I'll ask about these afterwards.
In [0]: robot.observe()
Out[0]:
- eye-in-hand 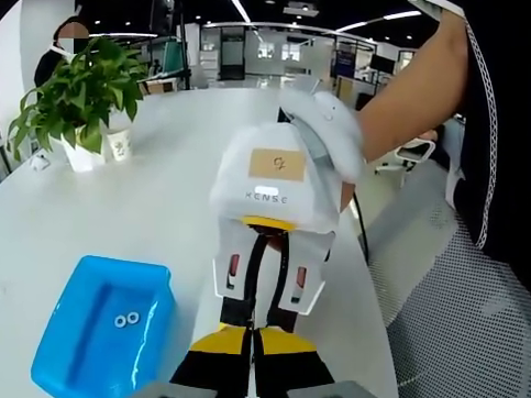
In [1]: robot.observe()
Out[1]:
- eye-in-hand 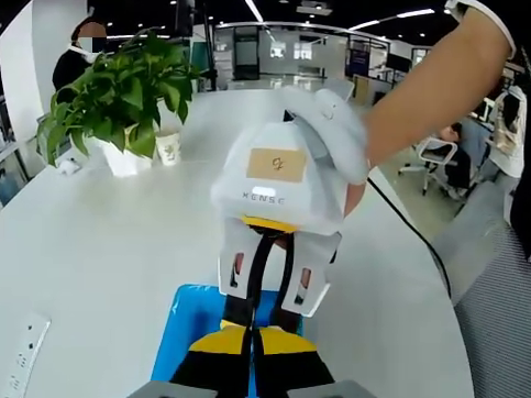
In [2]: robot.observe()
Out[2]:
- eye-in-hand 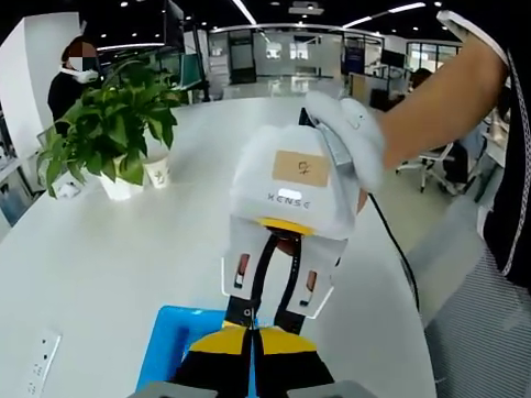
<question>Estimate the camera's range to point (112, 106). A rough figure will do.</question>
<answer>Roughly 0.4 m.</answer>
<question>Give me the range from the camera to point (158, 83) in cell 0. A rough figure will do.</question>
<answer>I'd say 2.5 m.</answer>
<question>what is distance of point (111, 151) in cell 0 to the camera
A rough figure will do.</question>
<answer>Maybe 0.5 m.</answer>
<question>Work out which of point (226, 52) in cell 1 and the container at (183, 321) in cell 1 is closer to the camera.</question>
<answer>The container at (183, 321) in cell 1 sits closer.</answer>
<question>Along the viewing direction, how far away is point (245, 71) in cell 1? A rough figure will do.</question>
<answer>The camera is 5.5 m from point (245, 71) in cell 1.</answer>
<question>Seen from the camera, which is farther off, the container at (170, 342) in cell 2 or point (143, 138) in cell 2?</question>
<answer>It would be point (143, 138) in cell 2.</answer>
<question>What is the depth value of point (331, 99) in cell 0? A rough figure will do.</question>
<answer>0.1 m, roughly.</answer>
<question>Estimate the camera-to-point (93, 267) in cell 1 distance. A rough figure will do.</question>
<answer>0.3 m from the camera.</answer>
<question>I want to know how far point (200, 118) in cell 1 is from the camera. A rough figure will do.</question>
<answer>Looks like 0.9 m.</answer>
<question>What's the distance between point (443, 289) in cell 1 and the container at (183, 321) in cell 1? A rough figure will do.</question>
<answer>That's roughly 0.4 m.</answer>
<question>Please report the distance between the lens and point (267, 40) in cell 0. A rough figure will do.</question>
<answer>Roughly 4.9 m.</answer>
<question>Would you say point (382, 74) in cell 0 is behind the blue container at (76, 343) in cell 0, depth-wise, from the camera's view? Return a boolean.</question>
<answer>true</answer>
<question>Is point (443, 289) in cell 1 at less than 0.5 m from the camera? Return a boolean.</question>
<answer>true</answer>
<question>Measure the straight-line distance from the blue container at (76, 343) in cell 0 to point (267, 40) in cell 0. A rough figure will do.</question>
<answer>Around 6.4 m, point to point.</answer>
